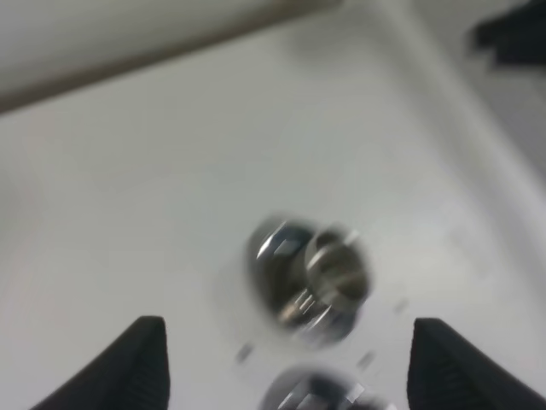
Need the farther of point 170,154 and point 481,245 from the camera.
Point 481,245.
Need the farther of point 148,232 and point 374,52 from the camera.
Point 374,52.
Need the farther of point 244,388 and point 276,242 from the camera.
Point 276,242.
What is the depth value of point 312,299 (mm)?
354mm.
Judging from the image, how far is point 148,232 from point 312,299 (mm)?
119mm.
